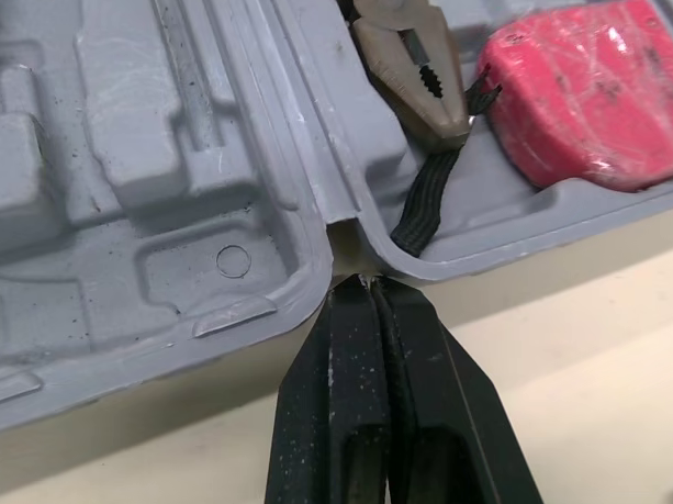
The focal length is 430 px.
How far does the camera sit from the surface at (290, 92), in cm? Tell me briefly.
Maybe 10.2 cm.

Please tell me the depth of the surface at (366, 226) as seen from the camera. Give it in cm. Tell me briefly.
Approximately 9.3 cm.

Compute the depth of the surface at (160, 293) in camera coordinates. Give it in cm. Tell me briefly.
Somewhere near 9.6 cm.

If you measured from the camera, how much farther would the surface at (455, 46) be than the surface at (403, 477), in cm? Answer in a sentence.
Depth difference is 5.7 cm.

